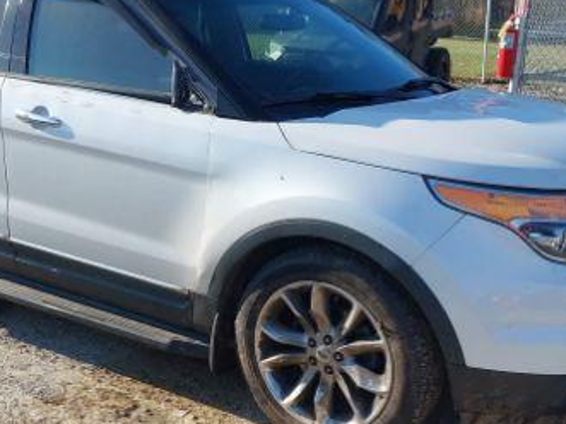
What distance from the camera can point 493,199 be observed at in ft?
10.8

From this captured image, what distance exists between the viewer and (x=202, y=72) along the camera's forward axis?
3.86 metres

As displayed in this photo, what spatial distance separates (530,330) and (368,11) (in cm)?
784

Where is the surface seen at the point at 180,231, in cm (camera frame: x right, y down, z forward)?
(-42, 8, 387)

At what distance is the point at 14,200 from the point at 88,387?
0.93 m

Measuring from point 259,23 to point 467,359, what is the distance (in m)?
2.00

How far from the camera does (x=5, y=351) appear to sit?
458 centimetres

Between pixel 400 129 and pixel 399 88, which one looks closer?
pixel 400 129

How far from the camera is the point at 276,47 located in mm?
4336

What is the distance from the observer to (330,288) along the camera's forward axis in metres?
3.55

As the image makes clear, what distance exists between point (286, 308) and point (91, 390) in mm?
1069

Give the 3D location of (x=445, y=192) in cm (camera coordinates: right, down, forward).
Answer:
(56, -7, 334)

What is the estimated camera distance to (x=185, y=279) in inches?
153

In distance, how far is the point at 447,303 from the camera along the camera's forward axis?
10.8 feet

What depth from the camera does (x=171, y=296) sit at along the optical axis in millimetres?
3953

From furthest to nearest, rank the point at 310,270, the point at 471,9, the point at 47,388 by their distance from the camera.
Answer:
the point at 471,9 → the point at 47,388 → the point at 310,270

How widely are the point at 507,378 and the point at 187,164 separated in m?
1.47

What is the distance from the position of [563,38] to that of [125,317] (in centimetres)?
861

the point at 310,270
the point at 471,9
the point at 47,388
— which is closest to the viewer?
the point at 310,270

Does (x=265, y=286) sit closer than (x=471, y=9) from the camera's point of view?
Yes

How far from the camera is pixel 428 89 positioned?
4546 millimetres

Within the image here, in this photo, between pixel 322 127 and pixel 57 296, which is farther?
pixel 57 296

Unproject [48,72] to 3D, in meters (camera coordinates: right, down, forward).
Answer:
(-1.06, -0.63, 4.28)
